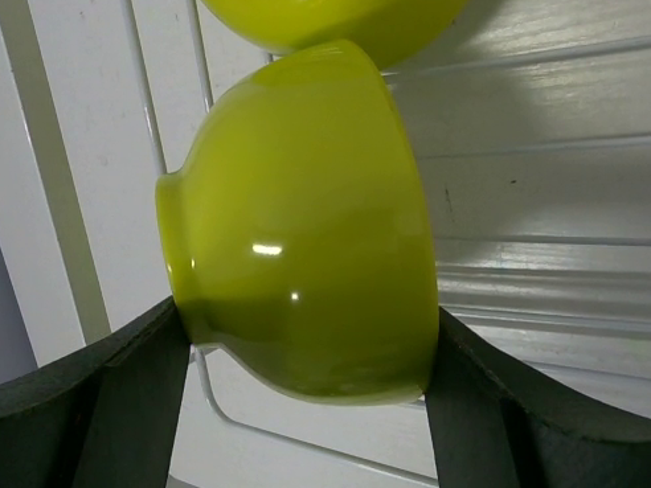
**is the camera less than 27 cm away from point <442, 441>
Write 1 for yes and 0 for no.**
1

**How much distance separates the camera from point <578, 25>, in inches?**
Approximately 6.8 in.

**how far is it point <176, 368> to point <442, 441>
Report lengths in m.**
Close to 0.066 m.

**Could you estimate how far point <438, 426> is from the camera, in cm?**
Roughly 12.2 cm from the viewpoint.

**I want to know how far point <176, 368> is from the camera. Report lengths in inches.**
It's roughly 5.0 in from the lens.

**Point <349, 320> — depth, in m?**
0.116 m from the camera.

